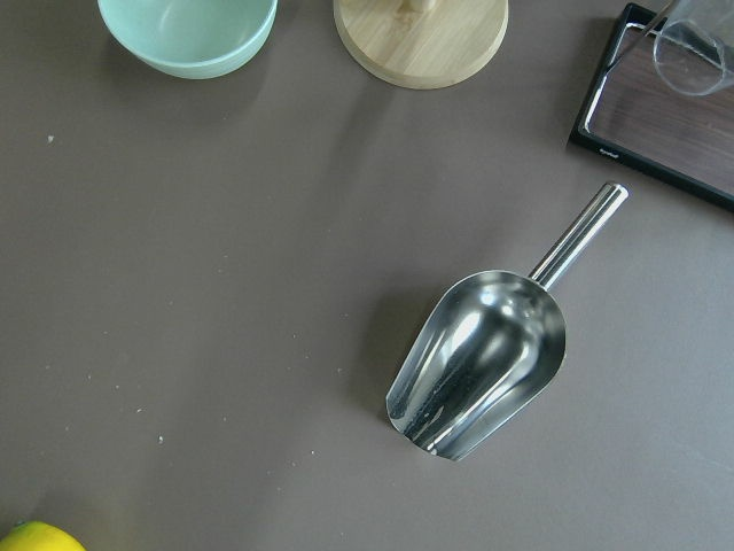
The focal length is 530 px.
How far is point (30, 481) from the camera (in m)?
0.387
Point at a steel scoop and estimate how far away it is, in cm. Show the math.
Pixel: (483, 363)
Opposite edges: (464, 279), (565, 345)
Apparent size = √((565 - 464)² + (345 - 279)²) = 121 px
Physical size ≈ 8.4 cm
Distance from the camera = focal length × physical size / apparent size = 530 × 8.4 / 121 = 36.8 cm
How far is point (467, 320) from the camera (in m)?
0.394
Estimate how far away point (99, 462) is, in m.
0.391
